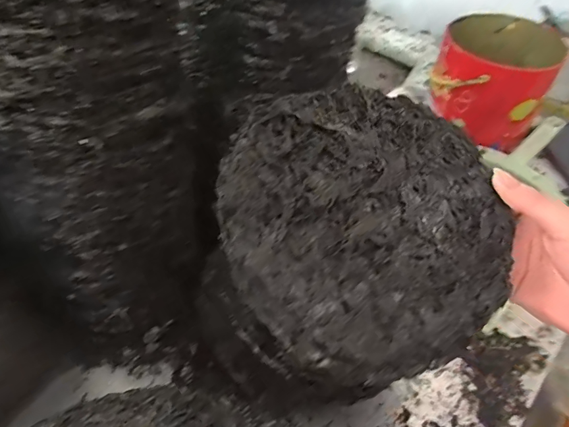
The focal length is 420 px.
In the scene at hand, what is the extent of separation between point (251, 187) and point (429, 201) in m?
0.122

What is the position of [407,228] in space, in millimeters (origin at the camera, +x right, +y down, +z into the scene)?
(83, 10, 280)

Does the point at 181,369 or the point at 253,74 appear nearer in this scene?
the point at 253,74

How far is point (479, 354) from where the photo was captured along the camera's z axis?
508 mm

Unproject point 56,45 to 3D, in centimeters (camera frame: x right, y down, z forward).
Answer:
(-15.0, -11.1, 27.0)

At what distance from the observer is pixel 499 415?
0.464 meters

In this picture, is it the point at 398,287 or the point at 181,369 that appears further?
the point at 181,369

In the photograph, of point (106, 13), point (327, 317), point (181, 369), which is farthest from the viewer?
point (181, 369)

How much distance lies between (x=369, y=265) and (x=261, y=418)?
28.3 centimetres

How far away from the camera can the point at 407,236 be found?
0.279 meters

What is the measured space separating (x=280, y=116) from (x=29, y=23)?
16.8 centimetres

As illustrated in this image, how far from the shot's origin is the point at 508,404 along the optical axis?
47.1 centimetres

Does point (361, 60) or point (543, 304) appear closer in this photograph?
point (543, 304)

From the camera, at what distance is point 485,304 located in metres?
0.273

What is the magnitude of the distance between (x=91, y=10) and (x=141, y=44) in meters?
0.057

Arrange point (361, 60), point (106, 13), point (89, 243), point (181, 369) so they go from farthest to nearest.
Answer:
point (361, 60) > point (181, 369) > point (89, 243) > point (106, 13)

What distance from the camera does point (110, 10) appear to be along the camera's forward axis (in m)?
0.274

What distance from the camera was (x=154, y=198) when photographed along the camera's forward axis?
409 mm

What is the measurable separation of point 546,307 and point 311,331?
0.549ft

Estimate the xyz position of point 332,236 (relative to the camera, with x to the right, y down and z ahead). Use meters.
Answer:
(0.030, 0.014, 0.264)

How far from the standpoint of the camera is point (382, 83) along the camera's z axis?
0.946m

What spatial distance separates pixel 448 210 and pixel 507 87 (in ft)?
1.161

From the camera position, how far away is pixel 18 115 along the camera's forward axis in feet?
0.959
